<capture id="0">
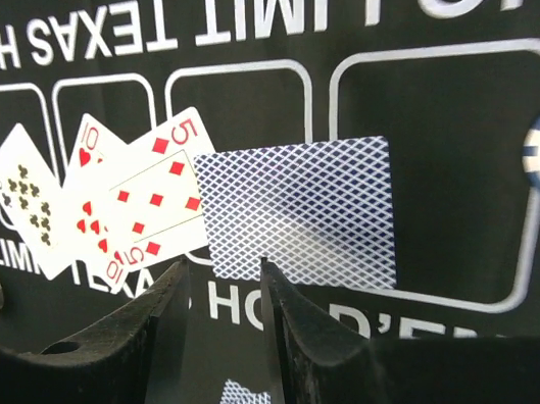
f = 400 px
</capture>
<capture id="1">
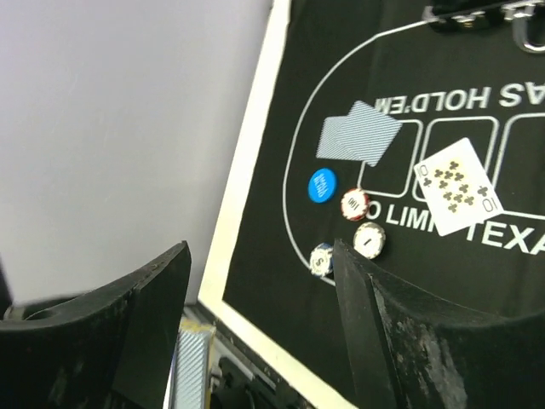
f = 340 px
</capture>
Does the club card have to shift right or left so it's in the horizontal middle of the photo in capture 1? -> left
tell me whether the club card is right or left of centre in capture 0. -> left
